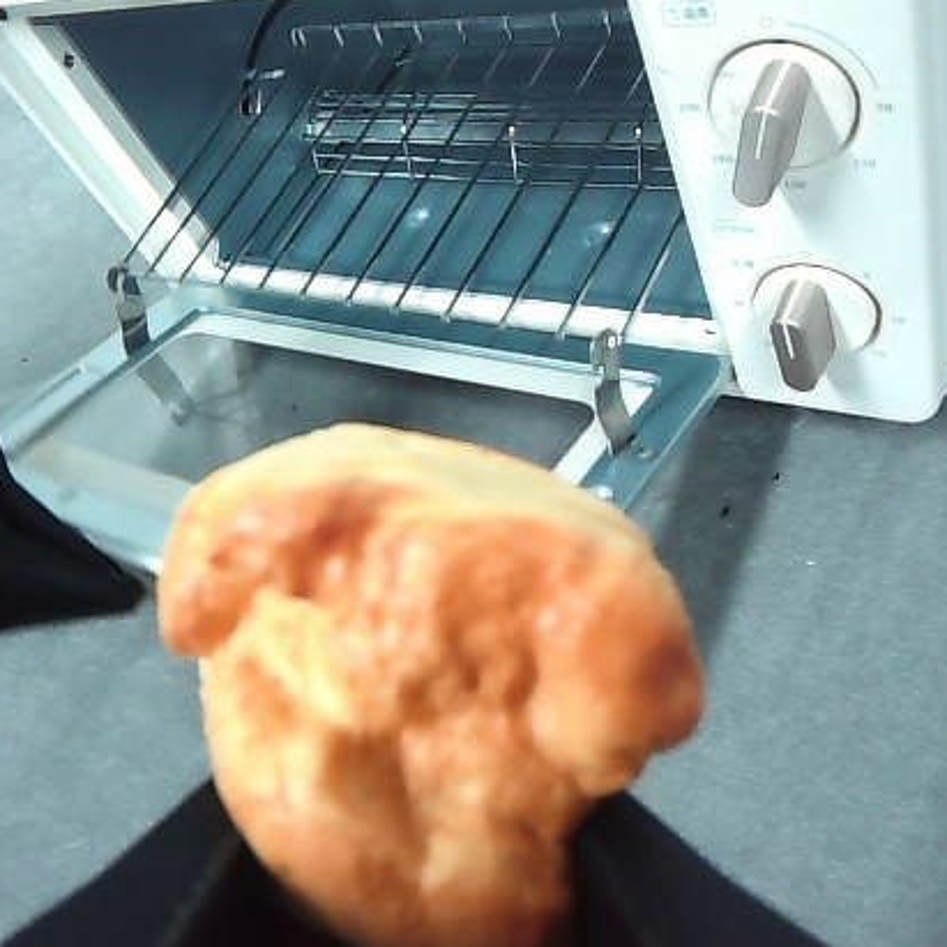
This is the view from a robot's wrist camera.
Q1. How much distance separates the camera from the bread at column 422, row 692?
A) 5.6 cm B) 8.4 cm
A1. B)

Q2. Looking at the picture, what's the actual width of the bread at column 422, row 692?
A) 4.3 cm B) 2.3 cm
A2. A)

